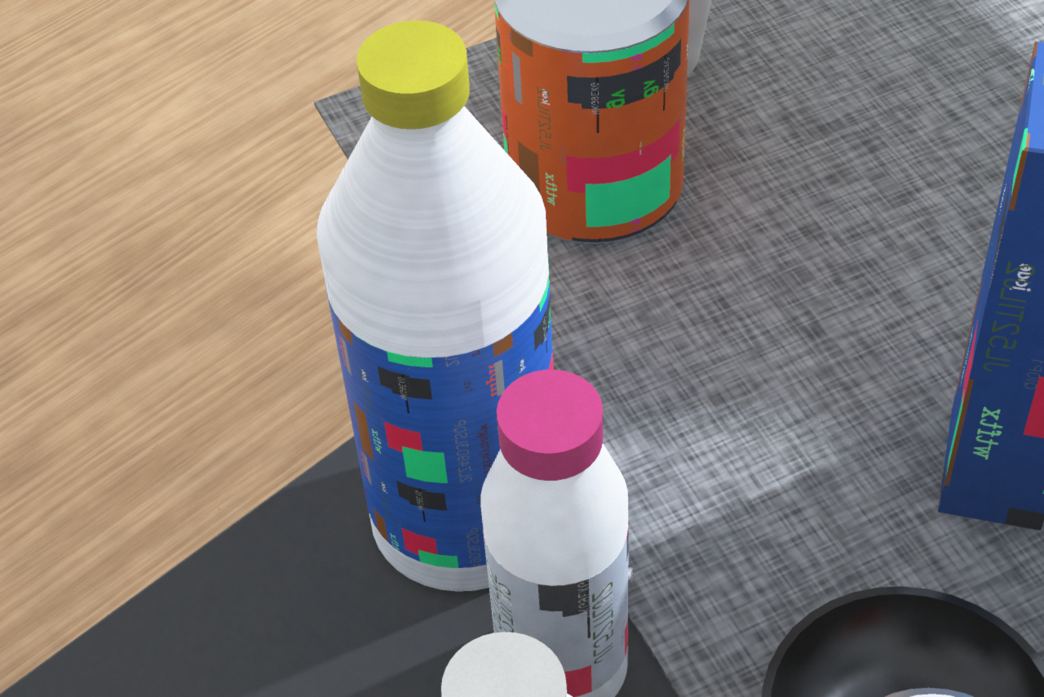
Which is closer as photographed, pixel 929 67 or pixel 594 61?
pixel 594 61

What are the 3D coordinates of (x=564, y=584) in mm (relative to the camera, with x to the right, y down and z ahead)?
(13, 71, 538)

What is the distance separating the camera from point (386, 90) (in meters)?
0.48

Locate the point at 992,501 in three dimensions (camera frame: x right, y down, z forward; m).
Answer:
(0.165, 0.054, 0.633)

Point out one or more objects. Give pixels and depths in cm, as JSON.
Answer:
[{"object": "bottle", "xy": [431, 299], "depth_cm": 51.7}]

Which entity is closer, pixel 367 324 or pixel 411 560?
pixel 367 324

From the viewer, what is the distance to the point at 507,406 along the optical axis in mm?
511

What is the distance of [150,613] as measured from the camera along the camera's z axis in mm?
636

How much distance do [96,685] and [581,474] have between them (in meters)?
0.21

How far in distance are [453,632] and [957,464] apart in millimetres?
184

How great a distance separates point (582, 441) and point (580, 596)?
0.214 ft

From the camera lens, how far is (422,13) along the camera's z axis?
181.8 cm

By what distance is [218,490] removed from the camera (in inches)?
56.99

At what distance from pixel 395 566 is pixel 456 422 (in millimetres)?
99

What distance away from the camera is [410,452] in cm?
57.4

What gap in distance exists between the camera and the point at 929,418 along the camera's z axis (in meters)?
0.67

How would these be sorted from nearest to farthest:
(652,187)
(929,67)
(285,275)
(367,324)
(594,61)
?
(367,324), (594,61), (652,187), (929,67), (285,275)

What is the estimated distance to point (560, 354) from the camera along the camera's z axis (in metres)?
0.70
